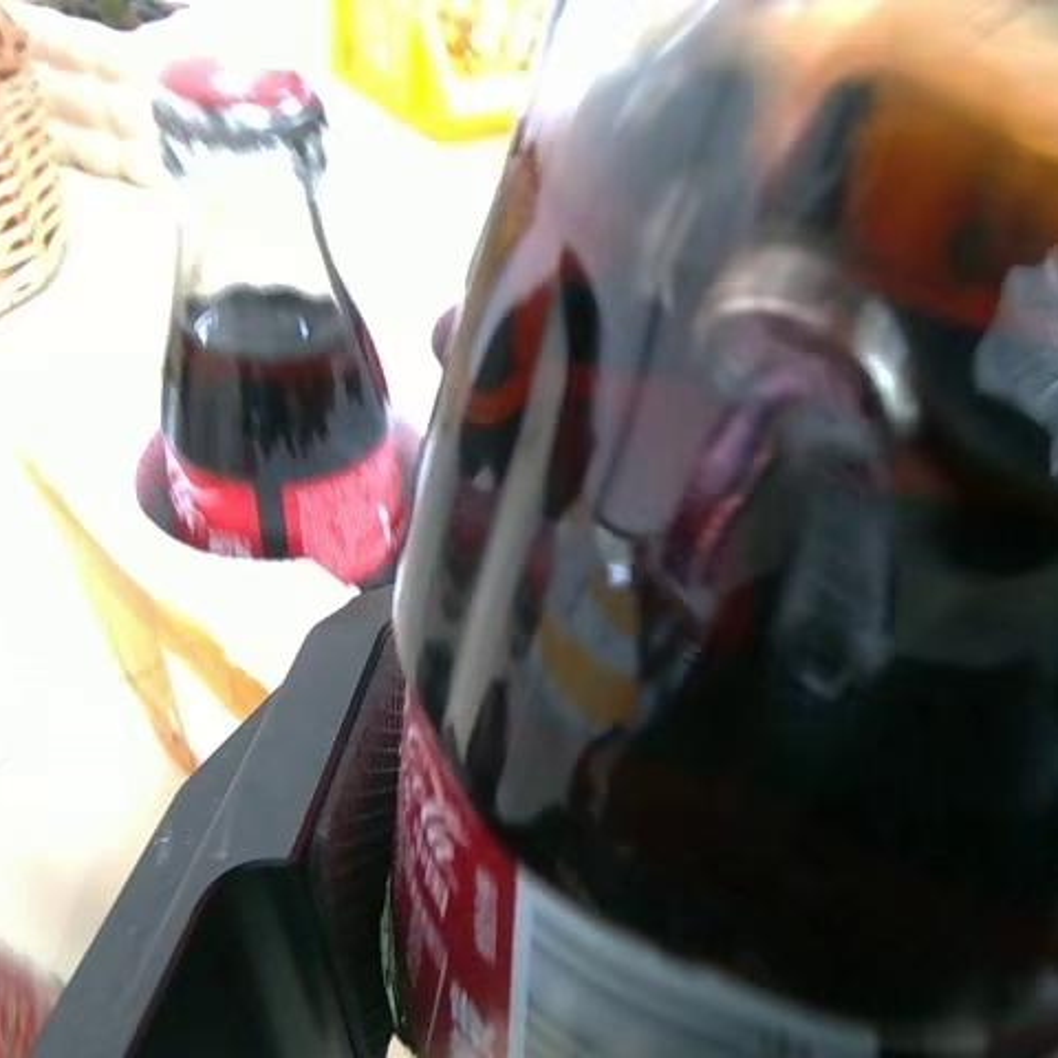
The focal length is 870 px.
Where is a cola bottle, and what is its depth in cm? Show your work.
Position in the image: (287, 452)
Edges: (278, 71), (289, 556)
Apparent size = √((289 - 278)² + (556 - 71)²) = 485 px
Actual size ≈ 9.5 cm
Depth = focal length · actual size / apparent size = 870 · 9.5 / 485 = 17.0 cm
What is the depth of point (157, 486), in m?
0.19
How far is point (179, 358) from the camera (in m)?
0.17
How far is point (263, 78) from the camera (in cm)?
15.1
